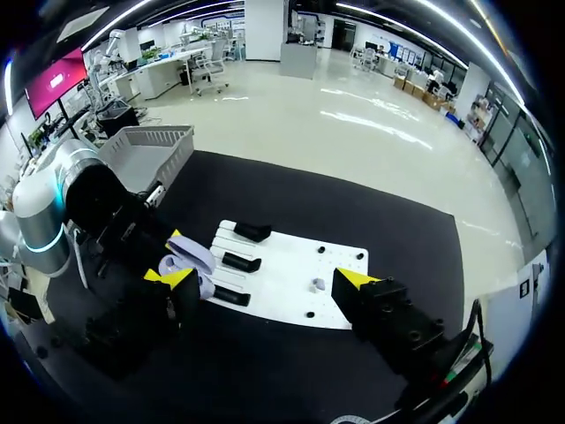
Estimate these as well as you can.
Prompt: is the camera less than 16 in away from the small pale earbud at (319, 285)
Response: Yes.

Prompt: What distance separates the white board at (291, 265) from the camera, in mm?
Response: ~314 mm.

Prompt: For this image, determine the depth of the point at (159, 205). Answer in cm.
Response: ~38.0 cm.

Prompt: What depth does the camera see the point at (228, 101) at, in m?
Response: ~2.332 m.

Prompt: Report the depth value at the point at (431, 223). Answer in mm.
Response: ~375 mm.

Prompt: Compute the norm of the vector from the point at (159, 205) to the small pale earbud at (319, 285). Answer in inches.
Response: ~14.8 in.

